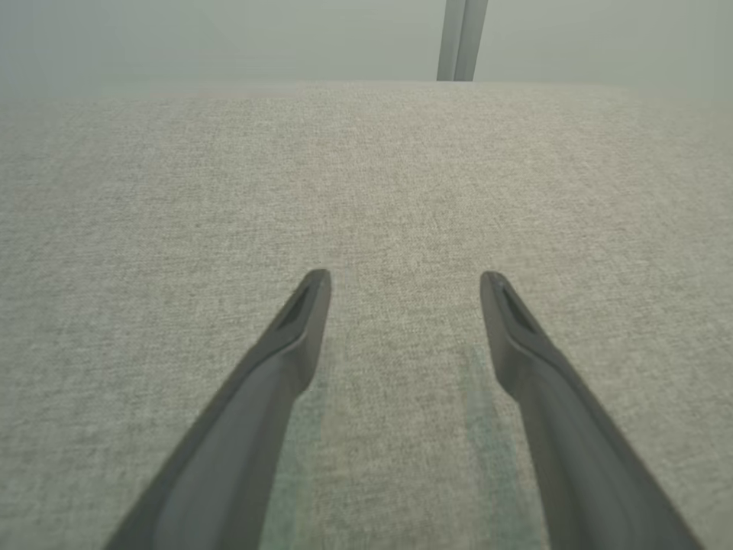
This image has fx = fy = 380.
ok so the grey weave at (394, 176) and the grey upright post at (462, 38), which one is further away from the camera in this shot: grey upright post
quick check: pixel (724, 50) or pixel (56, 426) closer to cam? pixel (56, 426)
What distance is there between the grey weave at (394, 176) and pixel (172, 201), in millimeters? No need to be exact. 104
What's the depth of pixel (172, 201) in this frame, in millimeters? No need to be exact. 171
